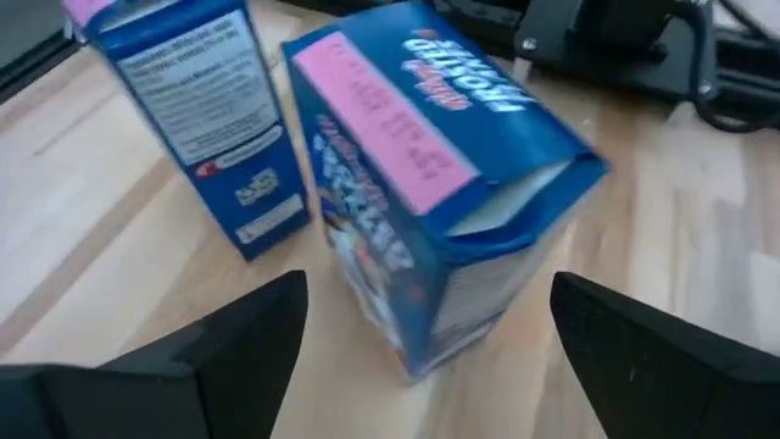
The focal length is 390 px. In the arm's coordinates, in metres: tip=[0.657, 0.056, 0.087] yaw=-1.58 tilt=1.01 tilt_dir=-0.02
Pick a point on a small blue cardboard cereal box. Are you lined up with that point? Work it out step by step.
Small blue cardboard cereal box: at (425, 194)
Where the gripper would land if it went straight down: (431, 287)
Offset right in the image ~ -0.005 m
Offset up in the image ~ -0.003 m
Image right, in the arm's axes = (cos(yaw), sin(yaw)) = (cos(-1.58), sin(-1.58)) = (-0.009, -1.000)
Image up, in the arm's axes = (-sin(yaw), cos(yaw)) = (1.000, -0.009)
Move = offset right * image right + offset up * image up = -0.005 * (-0.009, -1.000) + (-0.003) * (1.000, -0.009) = (-0.003, 0.005) m
Goal = tip + move = (0.657, 0.056) + (-0.003, 0.005) = (0.654, 0.061) m
Distance to move = sqrt((-0.003)**2 + 0.005**2) = 0.006 m
Lined up (within 0.02 m)? 0.006 < 0.02, so yes
